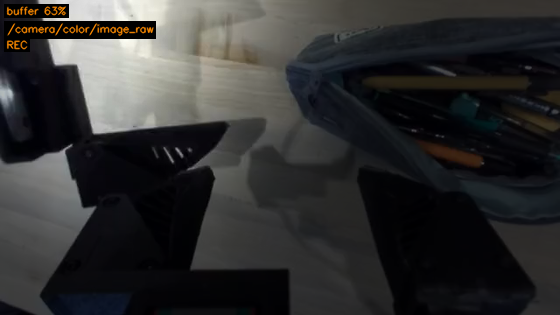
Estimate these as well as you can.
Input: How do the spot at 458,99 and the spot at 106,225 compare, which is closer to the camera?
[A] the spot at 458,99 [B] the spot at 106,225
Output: [B]
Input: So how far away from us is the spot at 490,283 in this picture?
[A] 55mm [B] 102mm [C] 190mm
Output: [B]
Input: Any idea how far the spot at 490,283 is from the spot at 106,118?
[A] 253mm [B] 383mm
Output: [B]
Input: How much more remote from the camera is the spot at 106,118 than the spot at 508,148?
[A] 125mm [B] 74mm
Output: [A]
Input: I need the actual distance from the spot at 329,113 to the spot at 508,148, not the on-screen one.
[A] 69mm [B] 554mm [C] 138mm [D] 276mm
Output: [C]
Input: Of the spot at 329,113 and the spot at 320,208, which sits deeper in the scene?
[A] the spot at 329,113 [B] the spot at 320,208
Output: [B]
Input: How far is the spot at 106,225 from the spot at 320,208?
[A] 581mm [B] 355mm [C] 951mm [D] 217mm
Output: [D]
